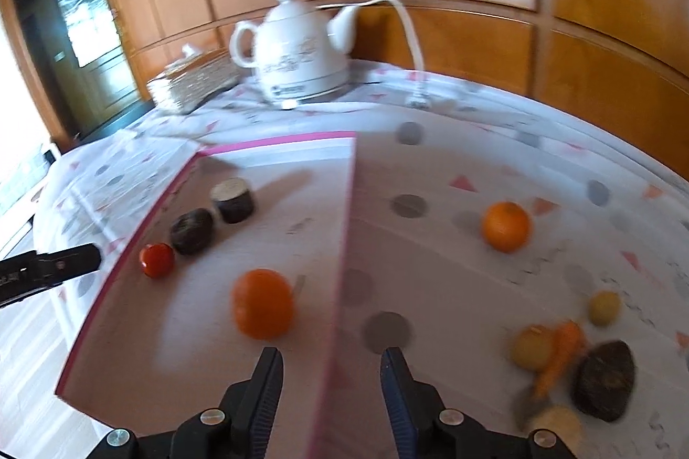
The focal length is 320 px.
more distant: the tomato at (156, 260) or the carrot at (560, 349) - The tomato
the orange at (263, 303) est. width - 37 mm
